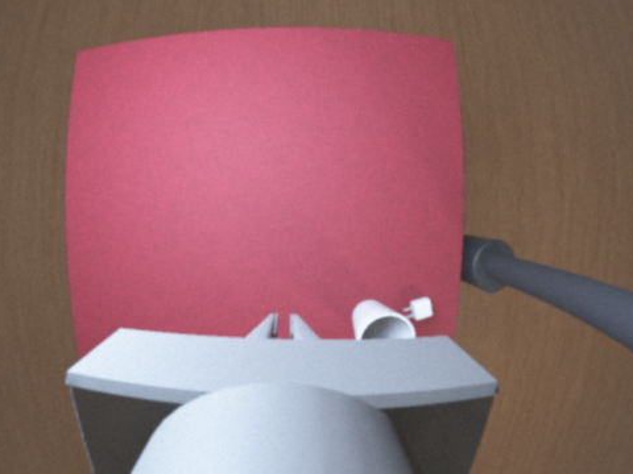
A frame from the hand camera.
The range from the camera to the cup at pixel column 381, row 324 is 55.6 cm.
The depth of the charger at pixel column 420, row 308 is 54.0 cm.
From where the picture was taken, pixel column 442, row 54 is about 53.2 cm away.
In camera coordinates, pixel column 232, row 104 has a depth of 51.7 cm.
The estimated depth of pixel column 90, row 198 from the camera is 51.2 cm.
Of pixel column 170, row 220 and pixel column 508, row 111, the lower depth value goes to pixel column 170, row 220.
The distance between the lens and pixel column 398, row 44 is 52.6 cm.
